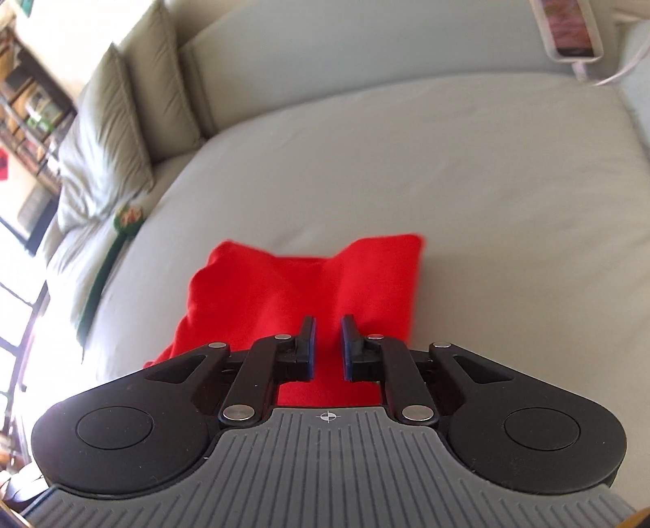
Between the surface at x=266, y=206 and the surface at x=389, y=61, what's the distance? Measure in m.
0.310m
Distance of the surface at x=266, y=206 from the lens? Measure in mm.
344mm
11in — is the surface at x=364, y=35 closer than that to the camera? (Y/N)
N
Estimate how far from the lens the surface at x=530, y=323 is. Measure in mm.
157mm
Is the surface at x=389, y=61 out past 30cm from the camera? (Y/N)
Y
